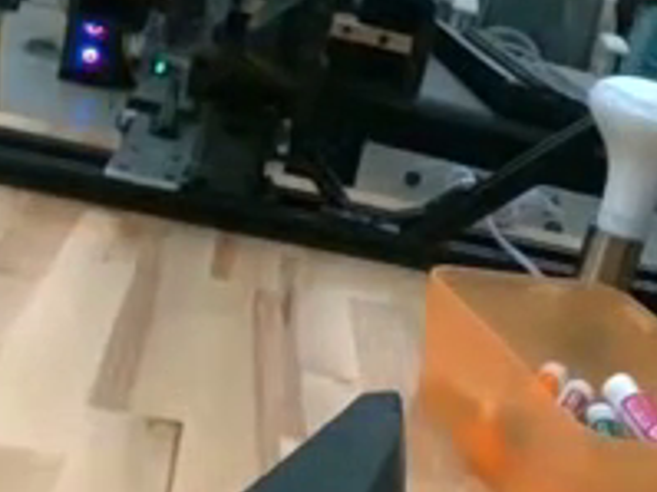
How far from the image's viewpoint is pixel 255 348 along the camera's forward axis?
528 mm

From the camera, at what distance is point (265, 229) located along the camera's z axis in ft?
2.256

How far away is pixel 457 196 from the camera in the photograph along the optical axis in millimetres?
732

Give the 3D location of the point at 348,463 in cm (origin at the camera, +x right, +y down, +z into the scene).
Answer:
(0.2, 1.8, 8.9)

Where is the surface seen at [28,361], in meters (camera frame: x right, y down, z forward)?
(-0.123, 0.048, 0.463)

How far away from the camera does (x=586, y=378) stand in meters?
0.562

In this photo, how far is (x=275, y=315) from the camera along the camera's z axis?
22.57 inches

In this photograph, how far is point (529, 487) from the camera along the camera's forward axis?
0.443 meters

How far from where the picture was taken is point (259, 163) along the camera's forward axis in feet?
2.274

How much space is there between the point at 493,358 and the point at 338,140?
0.312 metres

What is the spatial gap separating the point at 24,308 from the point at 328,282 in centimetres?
18.7

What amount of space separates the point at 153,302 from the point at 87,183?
6.03 inches

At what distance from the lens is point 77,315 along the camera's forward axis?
518 millimetres

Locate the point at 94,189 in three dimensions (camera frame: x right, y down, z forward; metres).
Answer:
(-0.140, -0.034, 0.678)

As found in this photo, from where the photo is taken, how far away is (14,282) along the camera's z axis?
0.535 m
